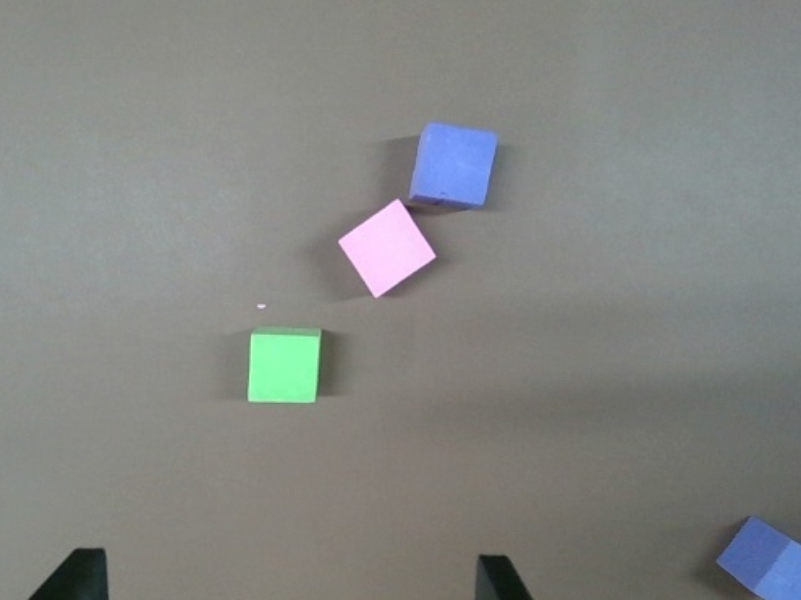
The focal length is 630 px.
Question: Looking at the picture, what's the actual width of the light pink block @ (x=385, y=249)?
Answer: around 61 millimetres

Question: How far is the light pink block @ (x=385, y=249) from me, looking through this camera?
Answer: around 530 millimetres

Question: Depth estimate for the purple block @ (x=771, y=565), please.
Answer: around 571 millimetres

